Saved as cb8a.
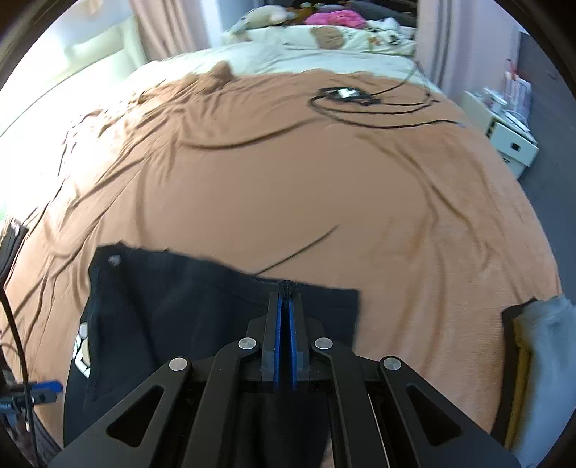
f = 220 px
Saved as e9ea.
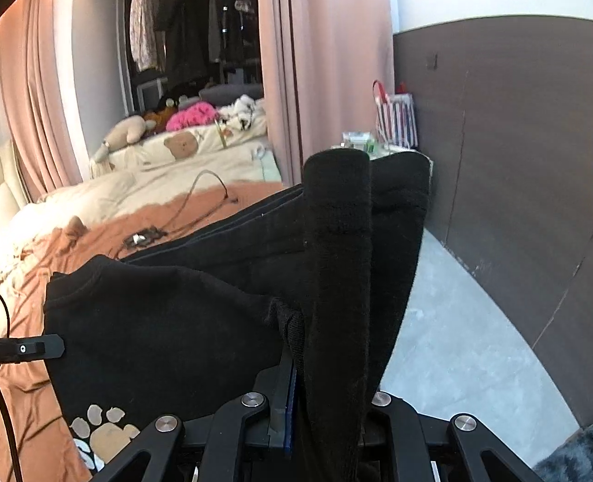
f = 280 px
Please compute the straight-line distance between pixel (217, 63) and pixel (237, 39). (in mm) 205
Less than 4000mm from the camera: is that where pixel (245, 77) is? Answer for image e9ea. Yes
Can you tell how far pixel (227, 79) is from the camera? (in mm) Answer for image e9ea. 1690
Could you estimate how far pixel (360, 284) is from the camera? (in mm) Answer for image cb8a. 255
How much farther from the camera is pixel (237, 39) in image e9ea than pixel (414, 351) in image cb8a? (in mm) 1368
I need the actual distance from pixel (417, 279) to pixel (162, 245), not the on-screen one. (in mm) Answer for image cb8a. 353
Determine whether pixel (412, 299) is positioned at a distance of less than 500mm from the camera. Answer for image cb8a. Yes
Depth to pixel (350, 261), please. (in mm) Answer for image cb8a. 276
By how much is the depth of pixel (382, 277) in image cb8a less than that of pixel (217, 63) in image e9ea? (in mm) 1364
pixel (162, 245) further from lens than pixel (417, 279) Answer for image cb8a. Yes
